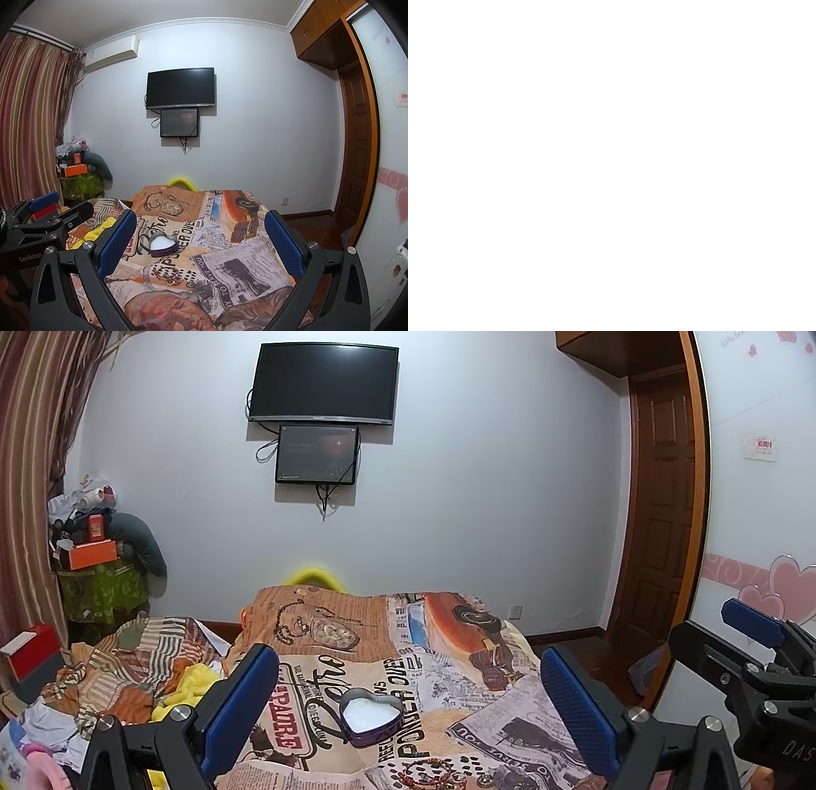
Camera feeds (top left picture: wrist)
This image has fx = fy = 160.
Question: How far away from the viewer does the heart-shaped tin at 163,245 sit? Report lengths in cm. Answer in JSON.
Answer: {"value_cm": 48.0}

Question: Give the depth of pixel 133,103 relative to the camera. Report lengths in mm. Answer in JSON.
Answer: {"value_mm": 1620}

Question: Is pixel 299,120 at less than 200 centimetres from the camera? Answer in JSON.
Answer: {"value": true}

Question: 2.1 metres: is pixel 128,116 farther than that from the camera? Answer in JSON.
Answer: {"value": false}

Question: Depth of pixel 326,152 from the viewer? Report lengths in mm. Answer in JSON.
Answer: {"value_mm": 1496}

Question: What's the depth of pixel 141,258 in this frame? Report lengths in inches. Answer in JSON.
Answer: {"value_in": 16.9}

